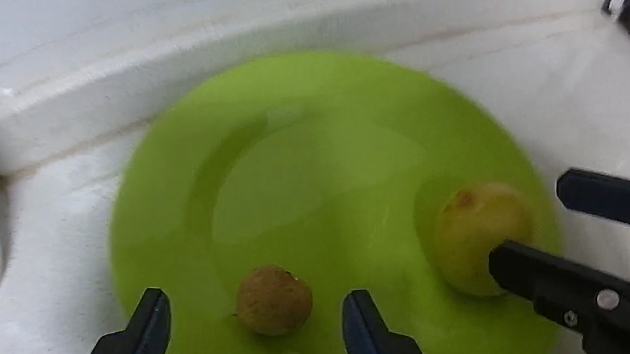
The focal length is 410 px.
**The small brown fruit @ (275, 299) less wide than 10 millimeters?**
no

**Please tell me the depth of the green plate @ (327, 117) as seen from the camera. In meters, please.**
0.224 meters

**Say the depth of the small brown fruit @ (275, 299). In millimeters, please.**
145 millimeters

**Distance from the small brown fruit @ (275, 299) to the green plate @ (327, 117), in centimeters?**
11.8 centimeters

